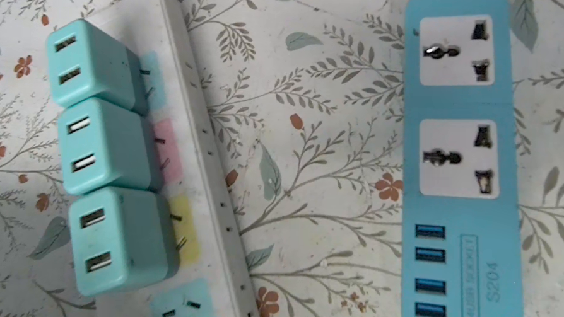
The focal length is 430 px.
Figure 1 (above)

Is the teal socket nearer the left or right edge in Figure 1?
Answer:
Left.
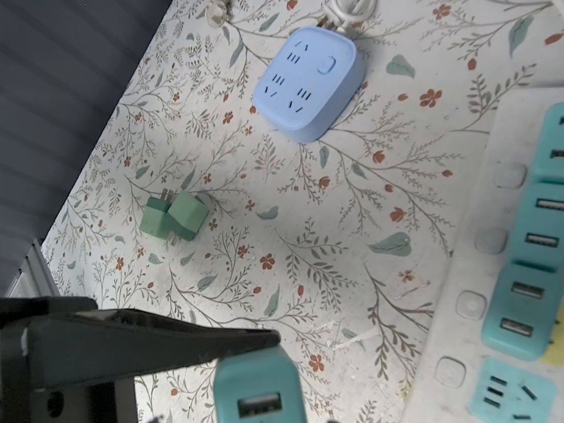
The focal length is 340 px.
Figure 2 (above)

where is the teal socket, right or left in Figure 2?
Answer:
Right.
